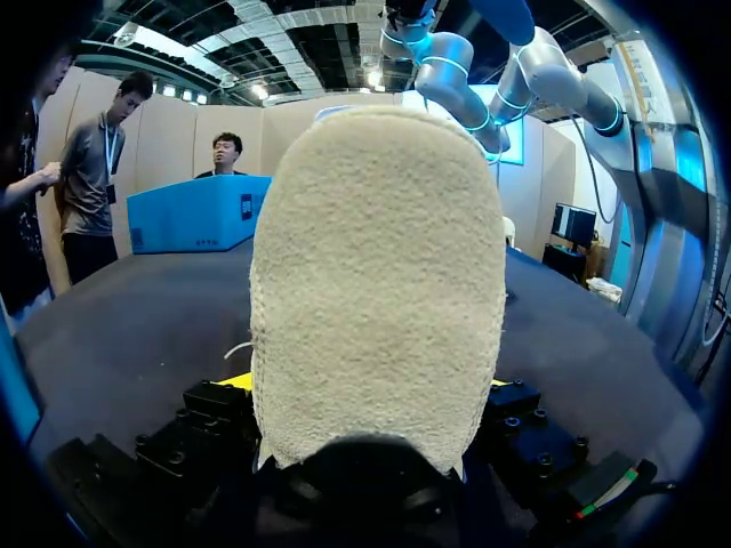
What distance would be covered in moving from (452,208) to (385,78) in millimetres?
5274

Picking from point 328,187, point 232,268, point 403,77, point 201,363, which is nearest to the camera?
point 328,187

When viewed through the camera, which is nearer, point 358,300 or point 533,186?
point 358,300

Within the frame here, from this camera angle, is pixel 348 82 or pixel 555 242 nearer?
pixel 555 242

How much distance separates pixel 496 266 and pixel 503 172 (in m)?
2.446

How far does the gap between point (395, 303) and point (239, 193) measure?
1.576 feet

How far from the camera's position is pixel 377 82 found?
3.600 meters

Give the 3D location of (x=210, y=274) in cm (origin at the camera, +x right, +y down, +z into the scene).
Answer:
(-20.9, -0.7, 28.5)

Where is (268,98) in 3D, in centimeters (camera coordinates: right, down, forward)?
(-195.7, -377.8, 370.6)

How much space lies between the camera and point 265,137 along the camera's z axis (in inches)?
87.51

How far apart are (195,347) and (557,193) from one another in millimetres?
2997

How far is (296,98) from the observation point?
3.800 metres

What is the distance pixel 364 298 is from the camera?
50 mm

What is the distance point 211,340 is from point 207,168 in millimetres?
2606

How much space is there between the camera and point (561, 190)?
1.843 meters

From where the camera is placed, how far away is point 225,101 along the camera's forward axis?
328.3 centimetres

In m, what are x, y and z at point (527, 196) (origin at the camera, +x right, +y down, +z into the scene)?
(1.649, -0.833, 1.914)

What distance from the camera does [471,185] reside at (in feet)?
0.160

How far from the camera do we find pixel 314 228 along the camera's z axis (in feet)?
0.166

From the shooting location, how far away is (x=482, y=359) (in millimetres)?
52

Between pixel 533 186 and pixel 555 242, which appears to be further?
pixel 555 242

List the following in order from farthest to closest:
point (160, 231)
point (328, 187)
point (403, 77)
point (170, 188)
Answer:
point (403, 77), point (160, 231), point (170, 188), point (328, 187)

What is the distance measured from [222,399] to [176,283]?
0.281m
